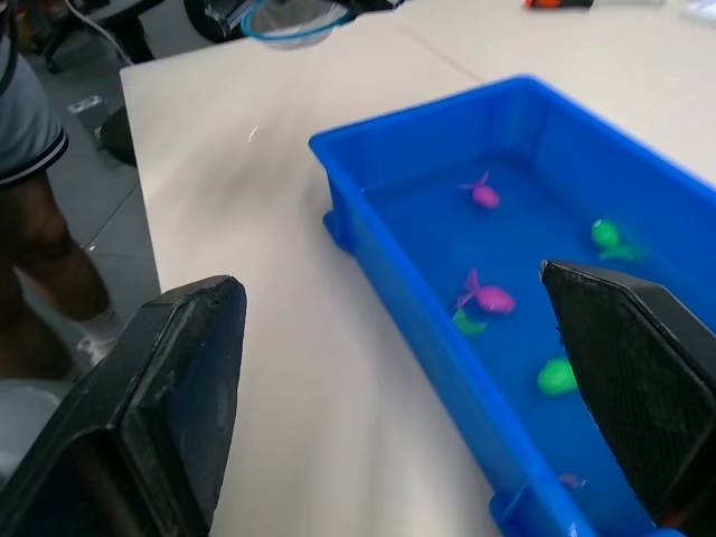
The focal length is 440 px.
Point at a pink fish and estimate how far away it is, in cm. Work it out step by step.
Position in the image: (490, 297)
Opposite edges: (464, 287), (510, 310)
Span in pixels = sqrt((510 - 464)^2 + (310 - 287)^2) = 51 px
Actual span: about 3.4 cm
Depth = focal length * actual span / span in pixels = 440 * 3.4 / 51 = 29.3 cm
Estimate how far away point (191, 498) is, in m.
0.062
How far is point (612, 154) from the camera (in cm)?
30.2
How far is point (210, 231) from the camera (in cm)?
37.7
